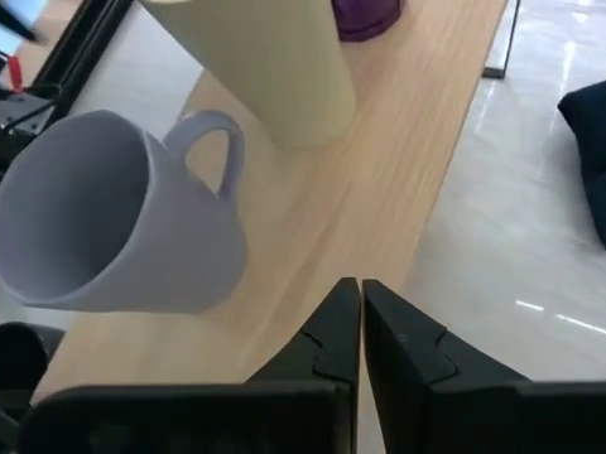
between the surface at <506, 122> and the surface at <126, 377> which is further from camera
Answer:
surface at <506, 122>
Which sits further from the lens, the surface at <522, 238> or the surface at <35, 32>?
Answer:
surface at <35, 32>
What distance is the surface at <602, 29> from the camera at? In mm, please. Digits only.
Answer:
367
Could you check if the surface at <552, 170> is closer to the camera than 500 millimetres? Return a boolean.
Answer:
true
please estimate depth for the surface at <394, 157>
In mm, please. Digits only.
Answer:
242
